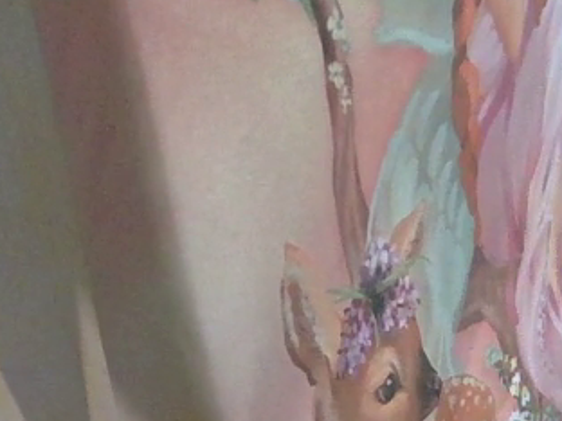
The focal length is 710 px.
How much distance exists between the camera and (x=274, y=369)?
0.234 feet

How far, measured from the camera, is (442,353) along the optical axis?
0.094 m

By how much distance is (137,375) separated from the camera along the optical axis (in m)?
0.068

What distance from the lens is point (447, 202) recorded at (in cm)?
9.5

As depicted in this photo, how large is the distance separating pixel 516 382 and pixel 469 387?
0.016 m

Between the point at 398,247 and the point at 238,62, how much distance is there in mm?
32

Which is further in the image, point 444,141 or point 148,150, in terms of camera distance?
point 444,141

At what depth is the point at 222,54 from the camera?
6.6 cm

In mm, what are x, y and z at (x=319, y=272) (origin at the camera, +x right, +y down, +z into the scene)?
(4, 7, 76)

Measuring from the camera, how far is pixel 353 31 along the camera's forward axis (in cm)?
8.0

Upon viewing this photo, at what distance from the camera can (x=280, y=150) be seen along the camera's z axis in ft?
0.236

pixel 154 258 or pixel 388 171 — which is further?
pixel 388 171

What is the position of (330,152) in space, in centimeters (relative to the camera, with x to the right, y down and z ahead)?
(0.5, -0.6, 7.7)

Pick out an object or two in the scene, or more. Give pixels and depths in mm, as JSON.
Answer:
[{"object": "pink box", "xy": [191, 197], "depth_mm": 64}]

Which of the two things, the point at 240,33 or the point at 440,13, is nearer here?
the point at 240,33

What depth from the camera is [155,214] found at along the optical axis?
0.206 feet

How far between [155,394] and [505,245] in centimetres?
6.2
